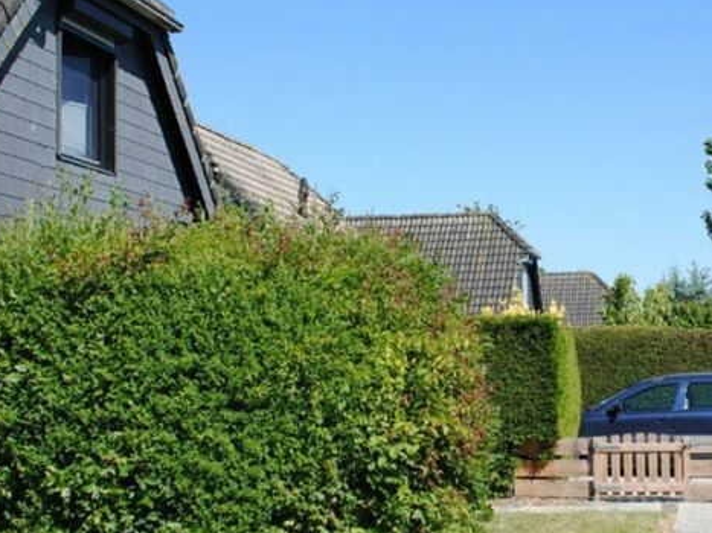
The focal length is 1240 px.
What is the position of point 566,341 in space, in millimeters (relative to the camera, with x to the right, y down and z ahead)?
(3410, 1223, 19928)

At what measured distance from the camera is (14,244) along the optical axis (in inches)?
346

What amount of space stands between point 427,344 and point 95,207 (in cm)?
645

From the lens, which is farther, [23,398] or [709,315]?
[709,315]

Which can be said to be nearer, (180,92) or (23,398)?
(23,398)

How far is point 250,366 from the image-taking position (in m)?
8.04

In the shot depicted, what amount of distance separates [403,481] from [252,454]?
1.03 metres

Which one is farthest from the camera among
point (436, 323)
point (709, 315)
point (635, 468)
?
point (709, 315)

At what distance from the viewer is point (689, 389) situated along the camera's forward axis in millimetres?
20831

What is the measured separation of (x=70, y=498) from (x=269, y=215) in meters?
3.16

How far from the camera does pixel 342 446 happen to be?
804 cm

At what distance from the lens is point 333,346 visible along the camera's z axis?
324 inches

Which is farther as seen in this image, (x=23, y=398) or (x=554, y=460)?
(x=554, y=460)

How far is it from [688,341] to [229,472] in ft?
62.8

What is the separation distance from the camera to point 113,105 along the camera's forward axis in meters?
14.7

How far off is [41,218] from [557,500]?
10592 millimetres

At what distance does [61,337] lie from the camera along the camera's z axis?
8175 millimetres

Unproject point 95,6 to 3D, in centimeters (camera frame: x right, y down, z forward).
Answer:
(-285, -285, 1410)

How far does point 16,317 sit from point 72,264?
50 cm

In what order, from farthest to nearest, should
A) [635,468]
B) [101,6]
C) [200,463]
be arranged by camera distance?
[635,468], [101,6], [200,463]

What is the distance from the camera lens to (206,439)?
7911 millimetres

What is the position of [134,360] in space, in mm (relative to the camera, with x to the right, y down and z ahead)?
(-1401, 601, 8056)

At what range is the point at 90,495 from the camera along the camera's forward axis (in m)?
7.92
